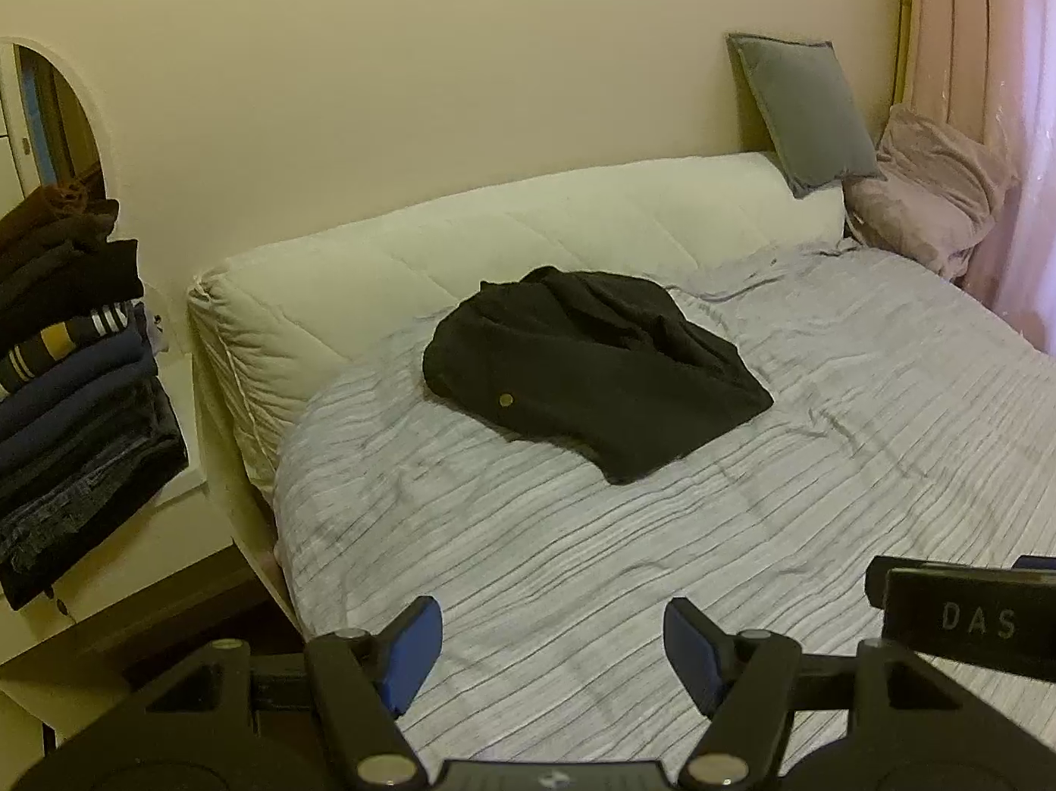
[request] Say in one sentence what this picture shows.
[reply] A two-fingered gripper is held over a bed where a crumpled dark garment lies, with a stack of folded clothes off to the left.
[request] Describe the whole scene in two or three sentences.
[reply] A bedroom is seen from behind a black gripper with blue finger pads. A dark garment lies in a heap on a bed with a striped cover, and cushions sit in the far corner by pinkish curtains. On the left, a pile of folded clothes rests on a white surface below an arched mirror.
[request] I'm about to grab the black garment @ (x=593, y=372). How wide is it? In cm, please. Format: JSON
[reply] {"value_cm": 41.3}
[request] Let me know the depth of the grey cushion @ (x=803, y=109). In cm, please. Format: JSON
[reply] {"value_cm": 108.4}
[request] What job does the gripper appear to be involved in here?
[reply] Folding clothes
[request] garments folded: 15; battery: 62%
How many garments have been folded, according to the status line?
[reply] 15 garments
